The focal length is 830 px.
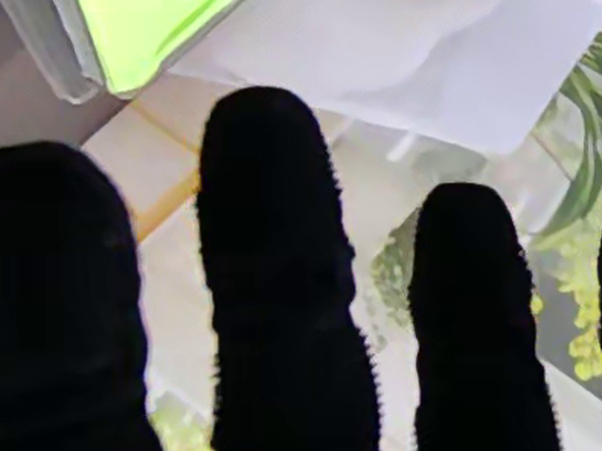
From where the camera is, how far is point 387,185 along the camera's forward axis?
0.517 meters

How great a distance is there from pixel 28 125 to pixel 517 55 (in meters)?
0.303

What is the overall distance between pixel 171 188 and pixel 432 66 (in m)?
0.184

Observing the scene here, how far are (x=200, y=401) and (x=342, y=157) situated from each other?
0.170 meters

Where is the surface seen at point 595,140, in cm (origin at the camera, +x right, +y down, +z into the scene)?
(19.3, -5.6, 51.9)

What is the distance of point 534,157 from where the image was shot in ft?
1.689

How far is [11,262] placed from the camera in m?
0.092

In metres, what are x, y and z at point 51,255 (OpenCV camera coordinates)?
(-0.025, 0.003, 0.093)

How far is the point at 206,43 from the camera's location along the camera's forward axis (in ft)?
1.850

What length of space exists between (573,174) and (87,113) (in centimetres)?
29.7

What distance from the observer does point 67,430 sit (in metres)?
0.092

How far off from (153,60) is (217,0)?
0.040 m

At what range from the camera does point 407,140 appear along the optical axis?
52.9 cm

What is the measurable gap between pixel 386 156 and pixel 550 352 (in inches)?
6.30

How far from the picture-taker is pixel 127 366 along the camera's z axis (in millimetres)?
95

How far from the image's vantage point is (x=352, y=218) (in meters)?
0.515

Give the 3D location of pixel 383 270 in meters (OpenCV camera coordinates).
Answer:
(0.051, 0.026, 0.496)

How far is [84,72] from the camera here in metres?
0.374
